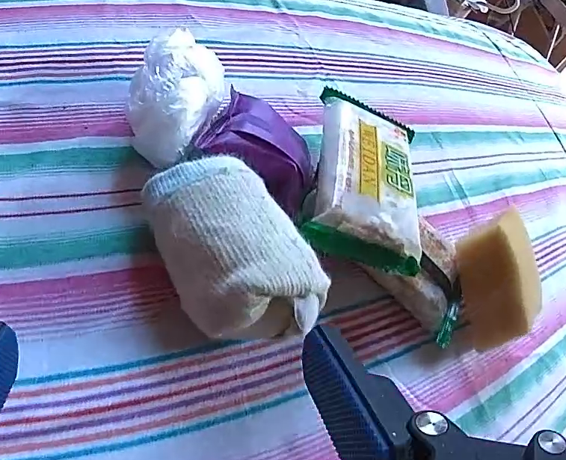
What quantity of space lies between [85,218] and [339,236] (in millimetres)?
108

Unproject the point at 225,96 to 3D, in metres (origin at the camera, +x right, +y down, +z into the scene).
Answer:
(-0.027, -0.066, 0.220)

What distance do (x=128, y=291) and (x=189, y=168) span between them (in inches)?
2.17

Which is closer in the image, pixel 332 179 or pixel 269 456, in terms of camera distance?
pixel 269 456

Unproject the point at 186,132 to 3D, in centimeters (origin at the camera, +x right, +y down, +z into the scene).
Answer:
(-4.2, -4.3, 19.6)

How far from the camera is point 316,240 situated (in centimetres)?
19.2

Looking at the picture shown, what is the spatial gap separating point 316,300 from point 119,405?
83mm

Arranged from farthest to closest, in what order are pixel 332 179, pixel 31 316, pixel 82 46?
pixel 82 46 → pixel 332 179 → pixel 31 316

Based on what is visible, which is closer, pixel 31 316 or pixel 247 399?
pixel 31 316

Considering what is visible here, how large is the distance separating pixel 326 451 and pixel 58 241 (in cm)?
14.4

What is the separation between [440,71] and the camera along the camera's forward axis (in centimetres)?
39.3

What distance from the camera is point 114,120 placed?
0.21 meters

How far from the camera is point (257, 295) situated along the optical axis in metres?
0.16

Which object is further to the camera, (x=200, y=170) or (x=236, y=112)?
(x=236, y=112)

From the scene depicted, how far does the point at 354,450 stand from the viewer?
8.7cm

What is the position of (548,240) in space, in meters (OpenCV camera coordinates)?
(0.229, 0.012, 0.344)

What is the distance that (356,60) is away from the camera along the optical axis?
33.6 cm

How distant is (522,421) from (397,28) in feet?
1.12

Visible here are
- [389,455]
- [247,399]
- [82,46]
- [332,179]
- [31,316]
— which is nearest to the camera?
[389,455]

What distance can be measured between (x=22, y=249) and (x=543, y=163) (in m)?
0.45

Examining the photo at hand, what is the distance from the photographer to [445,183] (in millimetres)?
310

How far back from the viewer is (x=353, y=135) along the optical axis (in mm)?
228

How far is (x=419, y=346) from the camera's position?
0.757 ft
